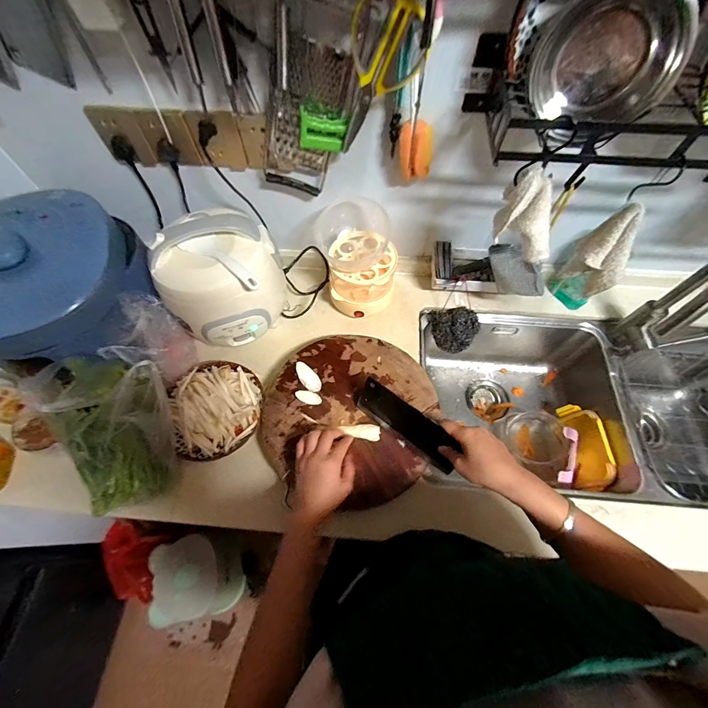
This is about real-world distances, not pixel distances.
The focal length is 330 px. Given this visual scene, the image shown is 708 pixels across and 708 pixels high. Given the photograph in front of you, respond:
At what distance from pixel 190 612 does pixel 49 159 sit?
1.300m

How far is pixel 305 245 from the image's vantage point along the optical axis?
775 mm

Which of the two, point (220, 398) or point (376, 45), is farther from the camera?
point (220, 398)

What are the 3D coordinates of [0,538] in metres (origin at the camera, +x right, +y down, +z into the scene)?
(-0.736, 0.385, 0.690)

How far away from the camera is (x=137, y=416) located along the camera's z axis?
1.675 ft

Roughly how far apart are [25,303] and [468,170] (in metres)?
0.742

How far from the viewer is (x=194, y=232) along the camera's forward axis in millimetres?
583

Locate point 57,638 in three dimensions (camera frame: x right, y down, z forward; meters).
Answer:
(-0.848, 0.813, 0.946)

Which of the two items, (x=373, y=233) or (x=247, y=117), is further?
(x=373, y=233)

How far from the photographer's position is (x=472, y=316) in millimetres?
728

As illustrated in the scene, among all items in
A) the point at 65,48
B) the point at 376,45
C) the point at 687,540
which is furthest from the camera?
the point at 687,540

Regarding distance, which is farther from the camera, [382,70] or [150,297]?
[150,297]

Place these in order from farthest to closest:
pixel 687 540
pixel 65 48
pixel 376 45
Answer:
pixel 687 540 → pixel 65 48 → pixel 376 45

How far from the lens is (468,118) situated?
0.515 meters

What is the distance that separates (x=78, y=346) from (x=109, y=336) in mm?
44

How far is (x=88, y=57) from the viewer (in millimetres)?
487

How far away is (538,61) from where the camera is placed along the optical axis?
410 millimetres

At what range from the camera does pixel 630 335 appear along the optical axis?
0.693 metres

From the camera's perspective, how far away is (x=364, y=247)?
0.686 metres

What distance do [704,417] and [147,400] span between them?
3.625ft

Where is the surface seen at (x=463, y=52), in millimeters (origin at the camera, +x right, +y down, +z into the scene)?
(149, -409, 450)

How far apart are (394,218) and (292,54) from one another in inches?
12.67

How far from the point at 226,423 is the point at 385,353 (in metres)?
0.323
